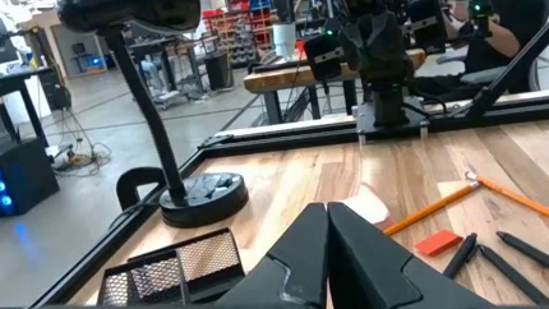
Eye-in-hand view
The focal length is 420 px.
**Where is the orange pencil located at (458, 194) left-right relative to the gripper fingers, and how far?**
right 7.4 inches

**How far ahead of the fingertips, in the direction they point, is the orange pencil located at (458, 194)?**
~14.0 inches

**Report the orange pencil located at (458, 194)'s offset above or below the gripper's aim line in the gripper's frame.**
down 6.4 inches

